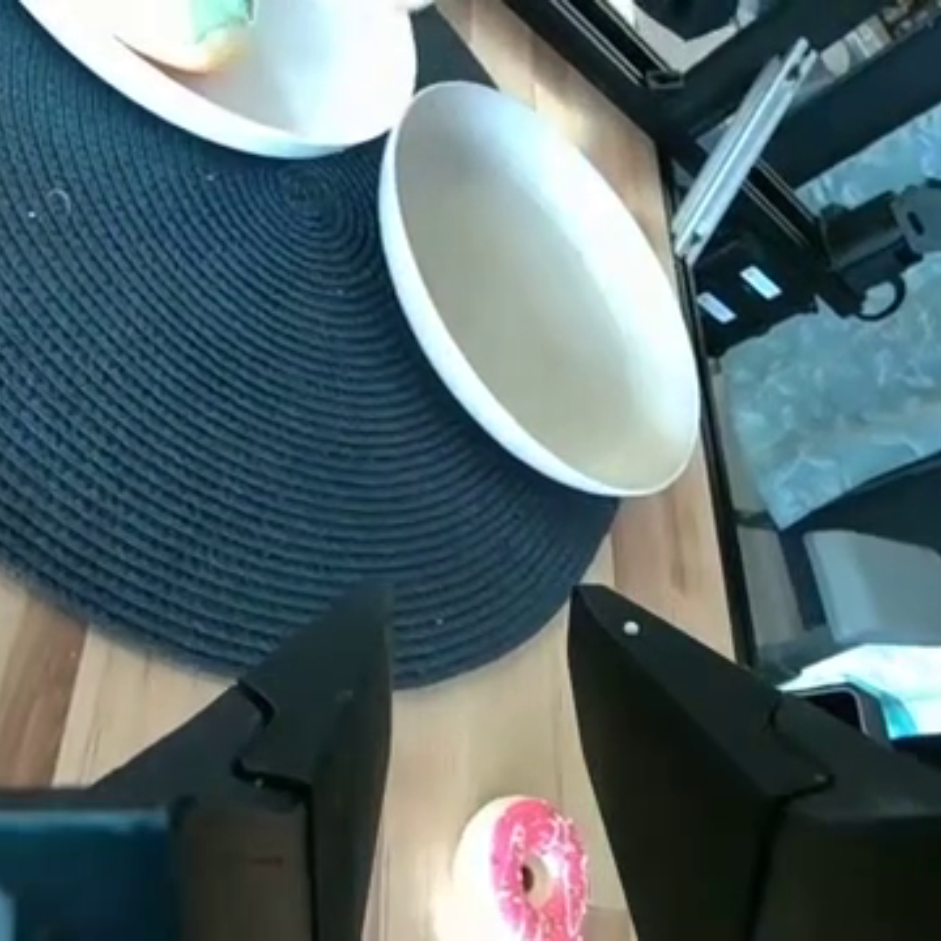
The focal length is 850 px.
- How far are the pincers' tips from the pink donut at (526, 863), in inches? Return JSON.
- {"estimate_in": 7.3}
